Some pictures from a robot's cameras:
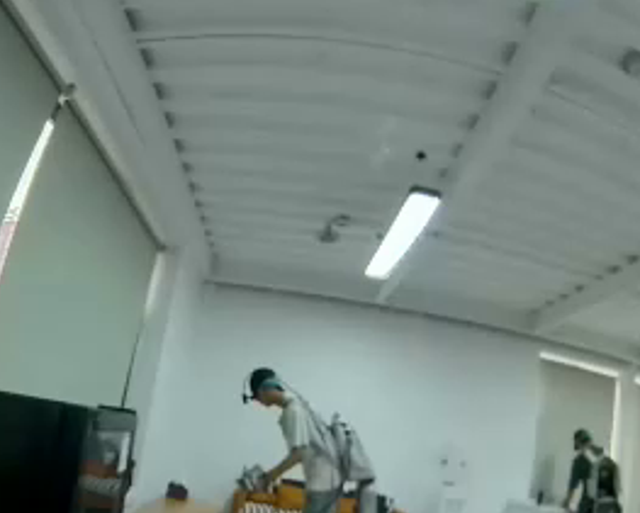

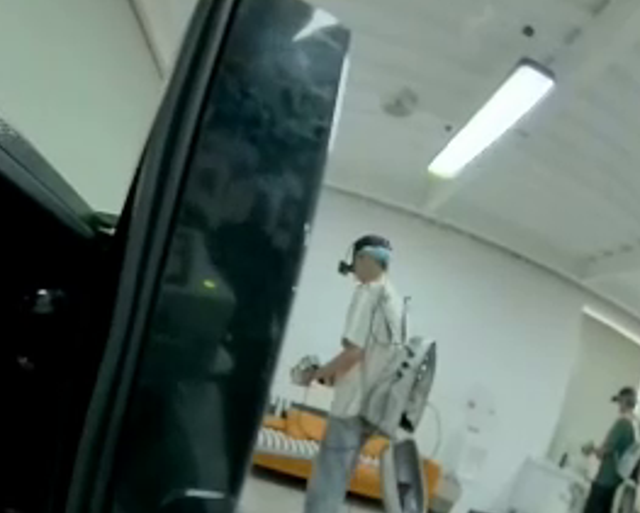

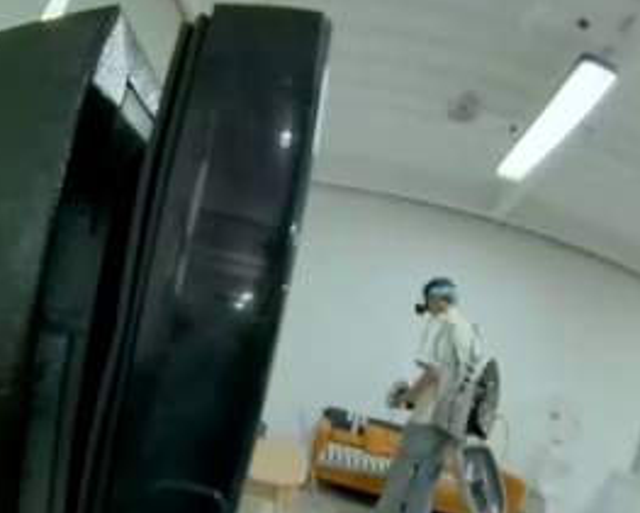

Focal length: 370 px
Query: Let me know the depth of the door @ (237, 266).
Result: 0.10 meters
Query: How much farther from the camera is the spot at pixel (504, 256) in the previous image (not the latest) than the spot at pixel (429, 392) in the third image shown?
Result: 2.08 meters
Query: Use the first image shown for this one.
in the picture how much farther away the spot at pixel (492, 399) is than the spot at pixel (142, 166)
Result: 1.80 meters
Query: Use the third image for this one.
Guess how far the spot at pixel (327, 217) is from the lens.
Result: 3.79 meters
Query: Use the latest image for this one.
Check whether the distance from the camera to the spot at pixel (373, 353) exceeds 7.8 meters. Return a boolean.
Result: False
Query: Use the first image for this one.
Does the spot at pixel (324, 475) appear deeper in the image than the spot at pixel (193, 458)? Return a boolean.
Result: False
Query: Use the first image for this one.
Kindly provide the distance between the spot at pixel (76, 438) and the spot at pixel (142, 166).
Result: 2.35 meters
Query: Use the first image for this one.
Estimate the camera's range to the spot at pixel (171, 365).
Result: 3.14 meters
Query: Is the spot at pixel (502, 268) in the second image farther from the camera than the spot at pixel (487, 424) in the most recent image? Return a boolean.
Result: True
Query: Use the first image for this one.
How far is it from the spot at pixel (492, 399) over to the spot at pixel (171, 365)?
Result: 3.72 meters
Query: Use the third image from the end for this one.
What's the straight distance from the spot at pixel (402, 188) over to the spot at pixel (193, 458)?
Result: 3.17 meters
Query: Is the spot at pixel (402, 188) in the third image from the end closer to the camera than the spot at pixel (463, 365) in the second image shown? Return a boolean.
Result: True
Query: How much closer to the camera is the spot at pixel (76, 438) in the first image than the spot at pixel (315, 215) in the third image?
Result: 3.29 meters
